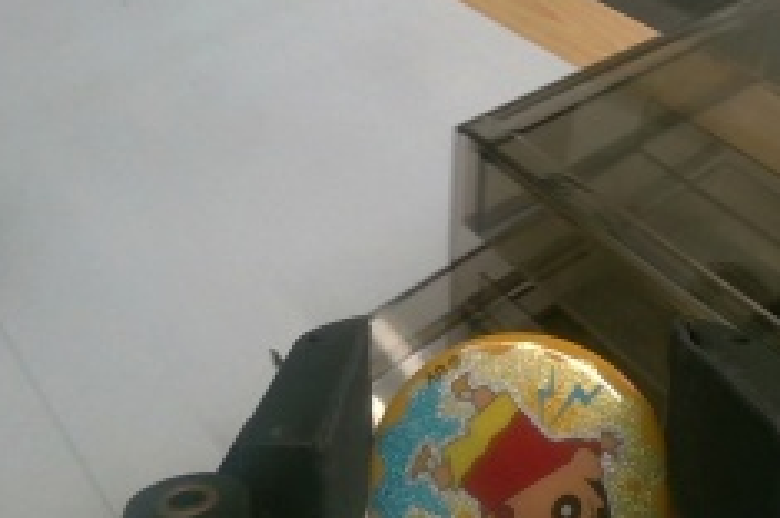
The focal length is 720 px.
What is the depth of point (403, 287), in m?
0.284
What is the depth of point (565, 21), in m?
0.453
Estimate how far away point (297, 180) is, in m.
0.322
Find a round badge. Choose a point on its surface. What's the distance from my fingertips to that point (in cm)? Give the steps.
Where the fingertips would meet: at (513, 376), depth ≈ 11.2 cm
Round badge: at (519, 479), depth ≈ 8.4 cm
Ahead = object depth - fingertip depth = 8.4 - 11.2 = -2.8 cm
Right of the fingertips ≈ -0.2 cm
Down from the fingertips ≈ 1.0 cm
Straight-line distance = sqrt(ahead^2 + right^2 + down^2) = sqrt((-2.8)^2 + (-0.2)^2 + 1.0^2) = 3.0 cm
